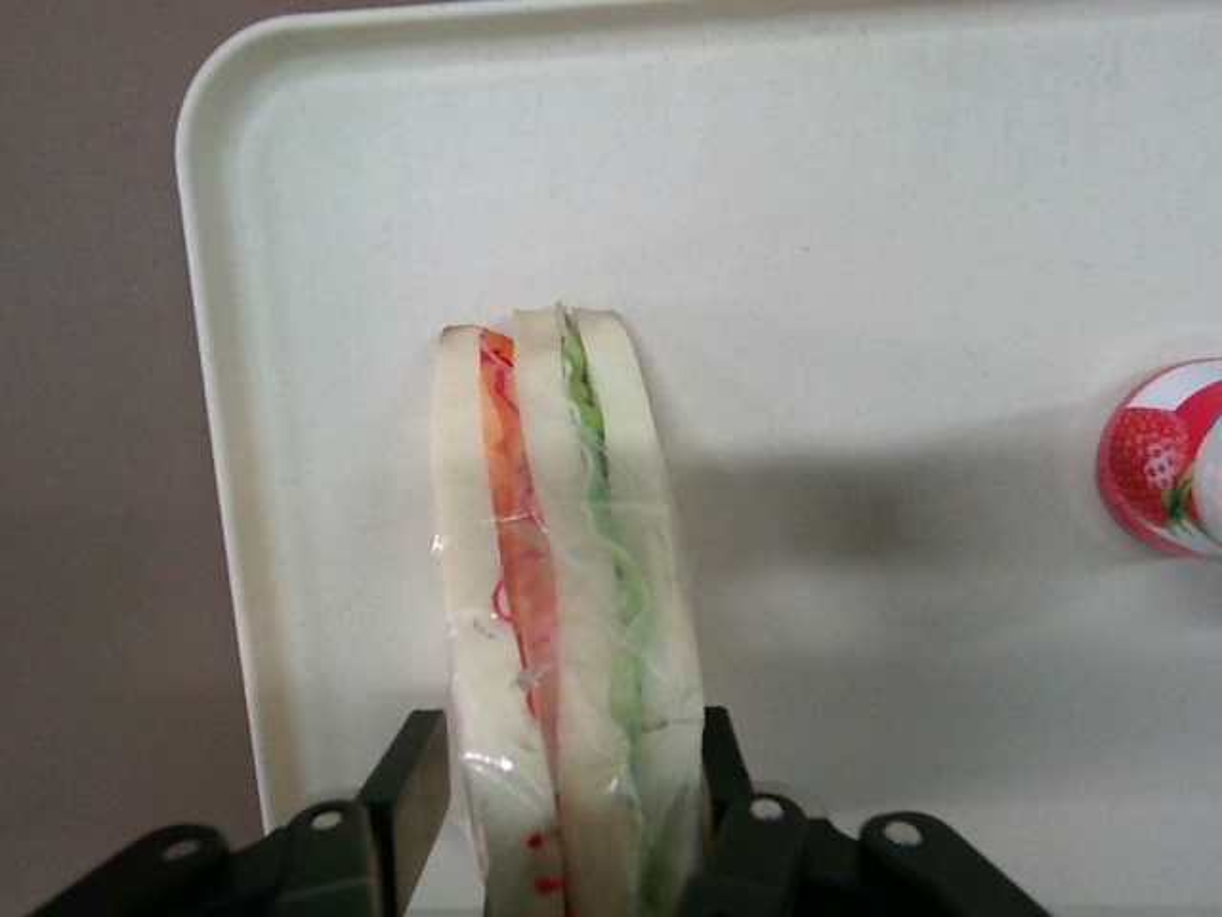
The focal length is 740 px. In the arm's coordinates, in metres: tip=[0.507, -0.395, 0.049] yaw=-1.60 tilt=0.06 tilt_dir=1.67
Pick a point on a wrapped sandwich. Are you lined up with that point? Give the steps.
Wrapped sandwich: pixel (564, 633)
Spot straight below the gripper: (561, 706)
Error right in the picture ≈ 0.004 m
Error up in the picture ≈ 0.027 m
Picture right, in the arm's axes = (cos(yaw), sin(yaw)) = (cos(-1.60), sin(-1.60)) = (-0.029, -1.000)
Picture up, in the arm's axes = (-sin(yaw), cos(yaw)) = (1.000, -0.029)
Move = error right × picture right + error up × picture up = 0.004 × (-0.029, -1.000) + 0.027 × (1.000, -0.029) = (0.027, -0.005) m
Target = tip + move = (0.507, -0.395) + (0.027, -0.005) = (0.534, -0.400) m
Length of the move = √(0.027² + (-0.005)²) = 0.027 m
Lined up (within 0.02 m)? 0.027 ≥ 0.02, so no
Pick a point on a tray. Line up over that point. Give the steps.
Tray: pixel (915, 174)
Spot straight below the gripper: (561, 706)
Error right in the picture ≈ 0.086 m
Error up in the picture ≈ 0.120 m
Picture right, in the arm's axes = (cos(yaw), sin(yaw)) = (cos(-1.60), sin(-1.60)) = (-0.029, -1.000)
Picture up, in the arm's axes = (-sin(yaw), cos(yaw)) = (1.000, -0.029)
Move = error right × picture right + error up × picture up = 0.086 × (-0.029, -1.000) + 0.120 × (1.000, -0.029) = (0.118, -0.089) m
Target = tip + move = (0.507, -0.395) + (0.118, -0.089) = (0.625, -0.484) m
Length of the move = √(0.118² + (-0.089)²) = 0.148 m
Lined up to begin with (within 0.02 m)? 0.148 ≥ 0.02, so no
